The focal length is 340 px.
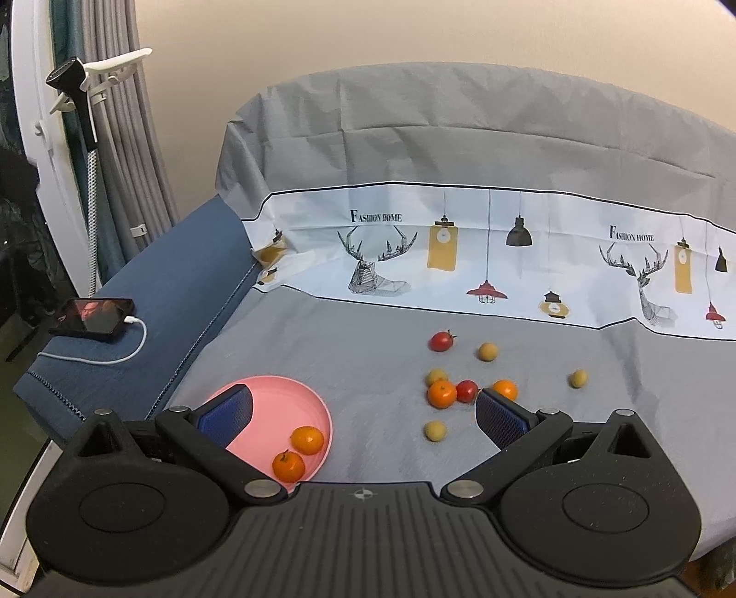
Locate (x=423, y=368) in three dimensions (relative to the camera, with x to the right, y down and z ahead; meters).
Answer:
(0.088, 0.088, 0.516)

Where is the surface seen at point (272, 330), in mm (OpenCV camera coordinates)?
(-165, 36, 596)

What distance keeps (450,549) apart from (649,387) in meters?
0.575

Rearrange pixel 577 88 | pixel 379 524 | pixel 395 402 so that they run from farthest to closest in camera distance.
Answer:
pixel 577 88, pixel 395 402, pixel 379 524

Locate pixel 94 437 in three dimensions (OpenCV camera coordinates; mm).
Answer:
(-73, 34, 67)

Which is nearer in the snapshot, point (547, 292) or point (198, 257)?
point (198, 257)

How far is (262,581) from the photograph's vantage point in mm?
35

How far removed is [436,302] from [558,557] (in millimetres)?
613

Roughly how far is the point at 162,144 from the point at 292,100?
59.5 centimetres

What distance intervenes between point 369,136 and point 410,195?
15.5cm

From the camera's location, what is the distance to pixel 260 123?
68.2cm

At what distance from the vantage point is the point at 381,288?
683 mm

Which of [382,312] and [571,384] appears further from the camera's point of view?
[382,312]

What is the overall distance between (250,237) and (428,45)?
24.19 inches

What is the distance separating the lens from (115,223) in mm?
781

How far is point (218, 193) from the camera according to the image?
0.770m

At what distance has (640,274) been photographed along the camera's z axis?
0.574 m

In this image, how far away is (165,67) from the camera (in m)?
0.748

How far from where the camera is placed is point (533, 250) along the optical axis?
665mm

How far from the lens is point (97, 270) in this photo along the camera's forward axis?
0.780 meters

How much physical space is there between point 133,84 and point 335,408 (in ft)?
3.657

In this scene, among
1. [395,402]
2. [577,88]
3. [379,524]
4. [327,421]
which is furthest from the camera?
[577,88]

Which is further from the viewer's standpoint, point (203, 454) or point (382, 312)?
point (382, 312)
